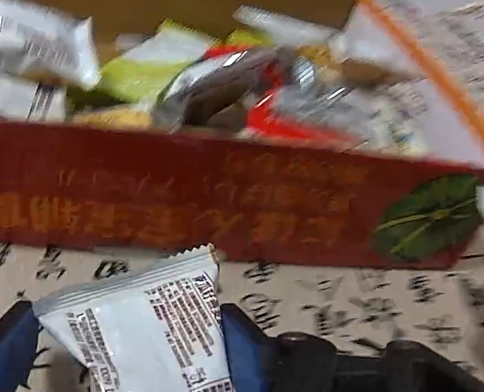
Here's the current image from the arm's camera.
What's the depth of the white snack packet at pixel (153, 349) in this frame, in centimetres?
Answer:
13.0 centimetres
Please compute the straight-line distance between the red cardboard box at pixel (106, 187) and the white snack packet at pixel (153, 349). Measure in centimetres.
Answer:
7.7 centimetres
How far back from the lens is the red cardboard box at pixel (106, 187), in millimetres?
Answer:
187 millimetres
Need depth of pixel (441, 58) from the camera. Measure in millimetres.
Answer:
534 millimetres
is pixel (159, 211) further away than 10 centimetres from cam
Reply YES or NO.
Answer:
YES
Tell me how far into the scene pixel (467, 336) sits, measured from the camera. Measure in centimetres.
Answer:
22.7 centimetres
